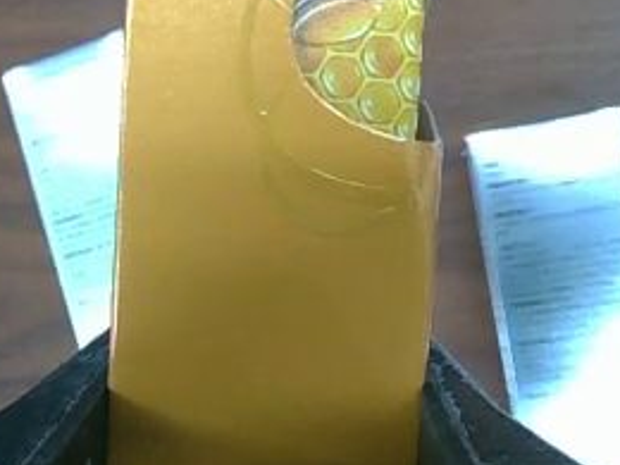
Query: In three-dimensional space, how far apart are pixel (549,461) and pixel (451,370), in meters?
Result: 0.031 m.
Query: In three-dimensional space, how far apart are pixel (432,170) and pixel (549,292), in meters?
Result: 0.154 m.
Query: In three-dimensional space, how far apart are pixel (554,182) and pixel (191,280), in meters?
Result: 0.164 m.
